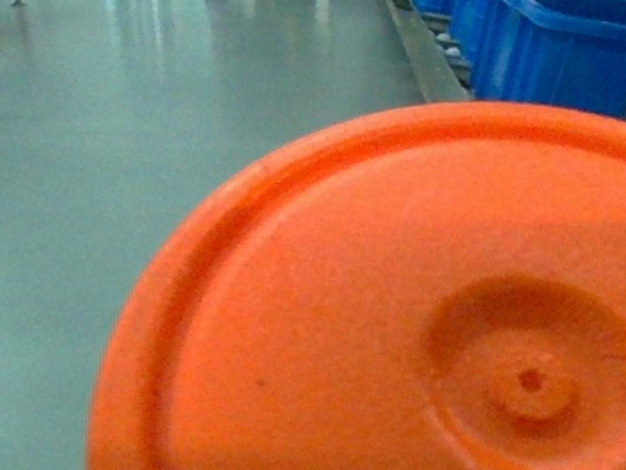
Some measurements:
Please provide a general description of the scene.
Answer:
A round orange object with a raised rim and a circular recess fills much of the foreground and extends beyond the frame. Behind it lies a smooth grey-green surface, with blue plastic containers at the upper right beside what appears to be a metal-edged track.
How much deeper does the point at [541, 77] sit in the image than the point at [568, 236] (inches)? Return JSON.
Answer:
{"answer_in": 29.0}
Give me the depth of the plain orange disc near [518, 426]. (in inches) Return JSON.
Answer:
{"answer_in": 2.8}
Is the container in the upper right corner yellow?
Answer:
No, the container in the upper right corner is blue.
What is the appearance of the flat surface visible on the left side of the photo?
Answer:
It is a smooth, grey-green surface with faint reflections of light towards the top.
